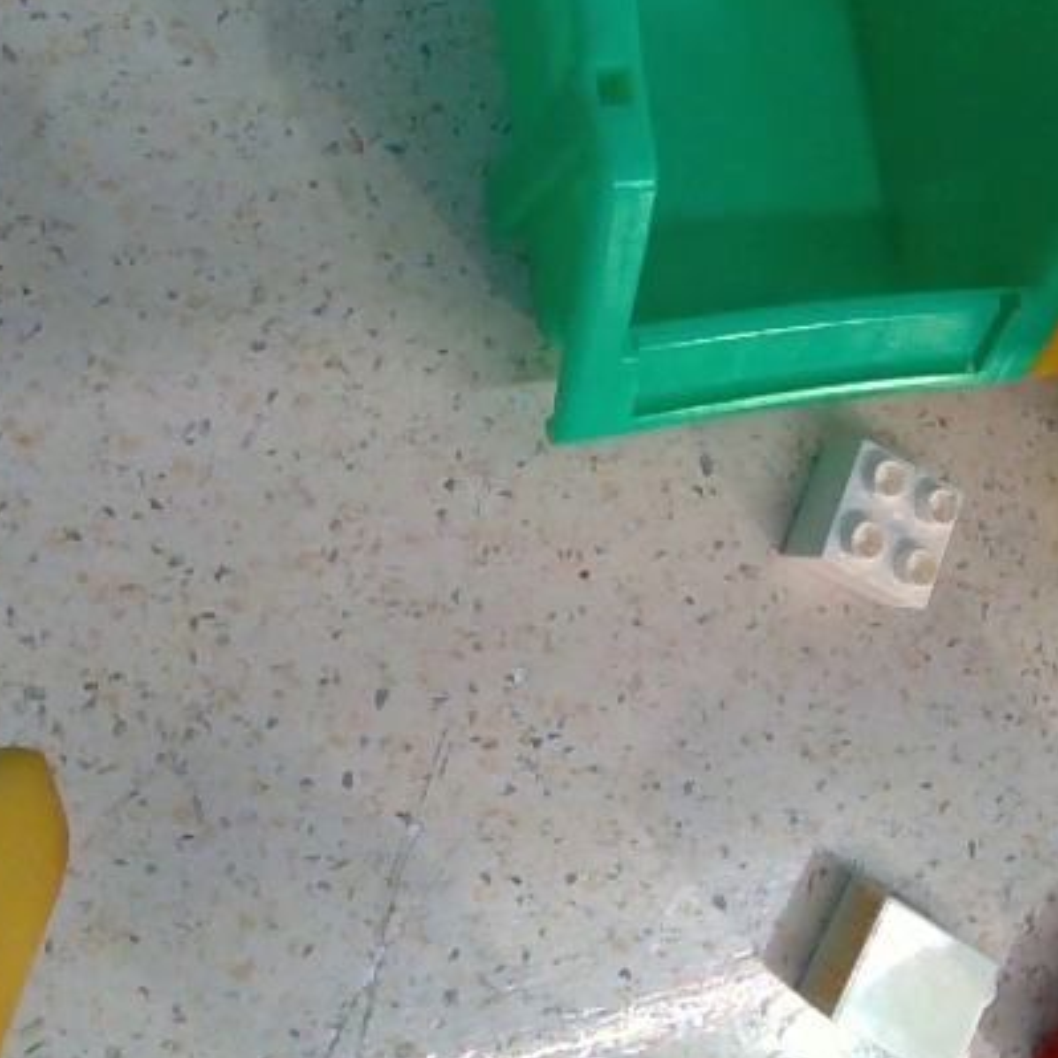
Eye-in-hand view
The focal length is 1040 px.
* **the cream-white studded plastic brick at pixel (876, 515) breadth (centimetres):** 3.6
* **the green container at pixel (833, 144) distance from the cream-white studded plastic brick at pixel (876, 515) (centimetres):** 10.0
